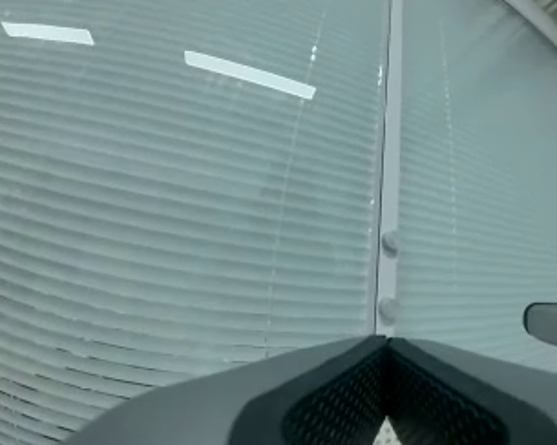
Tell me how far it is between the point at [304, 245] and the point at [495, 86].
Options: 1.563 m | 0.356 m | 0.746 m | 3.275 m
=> 0.746 m
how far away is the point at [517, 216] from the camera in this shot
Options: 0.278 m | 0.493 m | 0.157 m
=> 0.493 m
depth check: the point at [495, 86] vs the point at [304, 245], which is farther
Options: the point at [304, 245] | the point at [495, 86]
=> the point at [495, 86]
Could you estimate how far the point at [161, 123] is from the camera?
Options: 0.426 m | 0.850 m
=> 0.426 m
